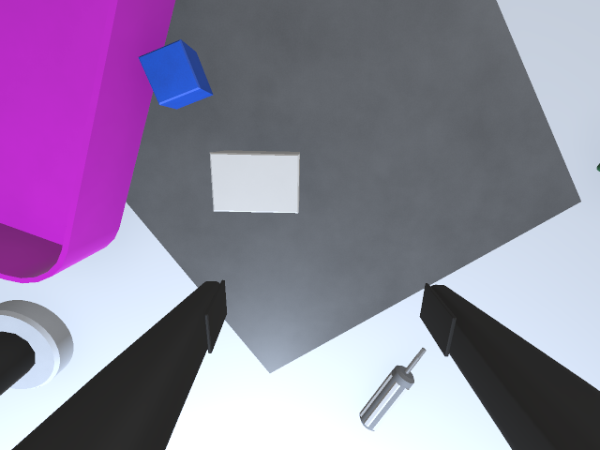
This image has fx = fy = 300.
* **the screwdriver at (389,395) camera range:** 289 millimetres
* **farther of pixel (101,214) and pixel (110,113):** Pixel (101,214)
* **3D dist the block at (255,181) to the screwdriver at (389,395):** 243 millimetres
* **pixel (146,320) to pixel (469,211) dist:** 319 millimetres
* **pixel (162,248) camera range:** 273 millimetres
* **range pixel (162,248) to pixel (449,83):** 279 millimetres
